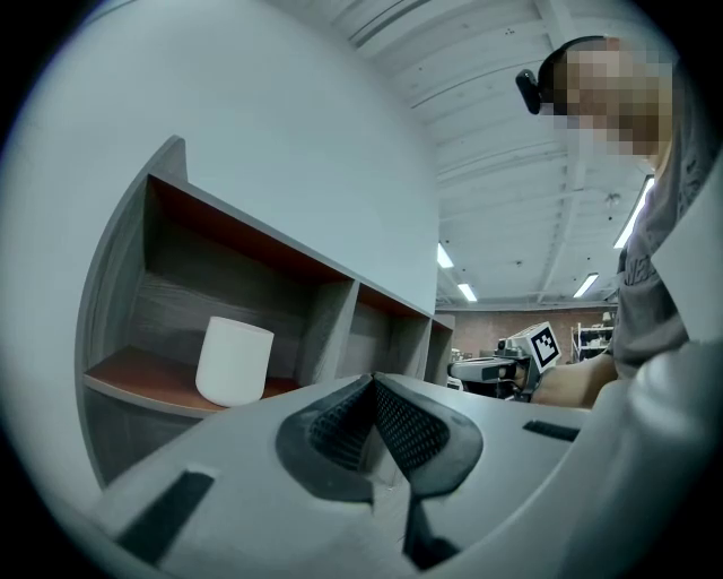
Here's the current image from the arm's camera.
* **the surface at column 332, row 139 to the surface at column 307, row 141 dist:** 4.0 in.
* **the surface at column 359, row 138 farther than the surface at column 323, row 228 by:** 4.1 in.
* **range to the surface at column 332, row 139:** 16.4 in.
* **the surface at column 286, row 205 camera distance:** 13.0 in.
* **more distant: the surface at column 345, row 138 or the surface at column 337, row 395:** The surface at column 345, row 138.
* **depth reading for the surface at column 307, row 141:** 14.1 in.
